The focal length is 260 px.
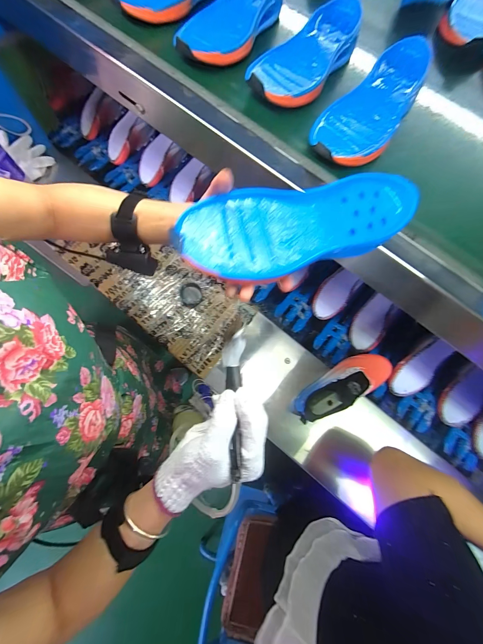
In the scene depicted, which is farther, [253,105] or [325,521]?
[325,521]

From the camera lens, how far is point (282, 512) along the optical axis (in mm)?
898

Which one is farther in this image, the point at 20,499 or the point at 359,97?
the point at 359,97

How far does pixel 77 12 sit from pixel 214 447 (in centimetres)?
72.0

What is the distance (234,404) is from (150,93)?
1.643 feet

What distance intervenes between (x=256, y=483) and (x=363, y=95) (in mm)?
1174

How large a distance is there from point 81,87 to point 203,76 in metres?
0.787

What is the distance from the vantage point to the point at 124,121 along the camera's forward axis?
80.5 centimetres

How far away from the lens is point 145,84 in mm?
405

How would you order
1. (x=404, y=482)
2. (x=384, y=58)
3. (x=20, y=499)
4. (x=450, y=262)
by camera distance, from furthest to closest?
(x=404, y=482) → (x=384, y=58) → (x=450, y=262) → (x=20, y=499)

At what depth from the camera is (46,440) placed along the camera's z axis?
7.68 inches

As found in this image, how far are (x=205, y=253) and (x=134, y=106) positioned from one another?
391 mm

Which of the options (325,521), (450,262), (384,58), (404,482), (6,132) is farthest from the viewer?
(6,132)

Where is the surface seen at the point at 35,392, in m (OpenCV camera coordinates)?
(-0.154, 0.053, 0.193)

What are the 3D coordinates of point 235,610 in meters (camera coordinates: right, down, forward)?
(-0.018, 0.827, 0.738)

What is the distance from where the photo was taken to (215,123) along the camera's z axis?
38.3 centimetres

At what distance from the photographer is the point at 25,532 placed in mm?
190

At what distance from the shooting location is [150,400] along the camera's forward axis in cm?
49.6

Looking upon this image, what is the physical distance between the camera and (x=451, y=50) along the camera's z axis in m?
0.472

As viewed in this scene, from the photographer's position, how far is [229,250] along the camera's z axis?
11.06 inches

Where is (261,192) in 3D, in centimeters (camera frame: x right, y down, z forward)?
(2.2, -13.9, 27.6)

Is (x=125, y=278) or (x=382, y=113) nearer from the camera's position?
(x=382, y=113)

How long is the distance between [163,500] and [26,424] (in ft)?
0.548
